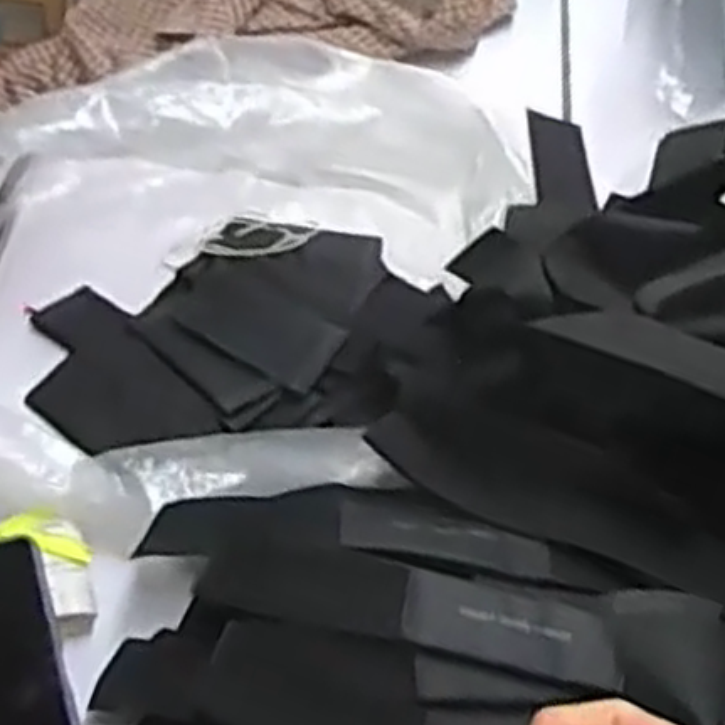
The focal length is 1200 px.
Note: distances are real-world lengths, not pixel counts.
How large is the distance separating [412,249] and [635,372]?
26.5 cm

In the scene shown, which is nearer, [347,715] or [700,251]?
[347,715]

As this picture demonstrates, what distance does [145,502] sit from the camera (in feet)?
2.050

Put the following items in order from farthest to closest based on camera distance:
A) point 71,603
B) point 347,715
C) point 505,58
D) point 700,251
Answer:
point 505,58, point 700,251, point 71,603, point 347,715

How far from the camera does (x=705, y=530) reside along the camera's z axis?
1.998ft

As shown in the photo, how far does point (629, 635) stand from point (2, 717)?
0.292m

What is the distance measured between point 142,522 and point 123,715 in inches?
3.96

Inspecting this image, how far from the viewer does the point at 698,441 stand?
1.994 ft

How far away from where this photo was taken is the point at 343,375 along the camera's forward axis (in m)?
0.720

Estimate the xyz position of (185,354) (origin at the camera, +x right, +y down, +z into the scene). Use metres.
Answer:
(-0.107, -0.005, 0.720)

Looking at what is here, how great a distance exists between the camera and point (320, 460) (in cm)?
64.8

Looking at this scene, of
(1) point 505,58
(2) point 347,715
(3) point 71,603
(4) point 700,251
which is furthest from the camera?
(1) point 505,58

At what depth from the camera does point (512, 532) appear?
0.610m

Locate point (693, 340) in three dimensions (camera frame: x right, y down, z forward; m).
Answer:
(0.164, -0.011, 0.613)

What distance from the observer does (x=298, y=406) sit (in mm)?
705

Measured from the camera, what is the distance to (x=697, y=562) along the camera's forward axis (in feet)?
1.997

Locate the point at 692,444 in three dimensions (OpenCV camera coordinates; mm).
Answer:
(163, 41, 608)

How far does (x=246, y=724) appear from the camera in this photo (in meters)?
0.547

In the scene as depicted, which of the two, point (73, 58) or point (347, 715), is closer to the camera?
point (347, 715)

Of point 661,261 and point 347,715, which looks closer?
point 347,715

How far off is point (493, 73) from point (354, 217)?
0.220 meters

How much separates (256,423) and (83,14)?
1.259ft

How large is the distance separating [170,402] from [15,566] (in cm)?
15.2
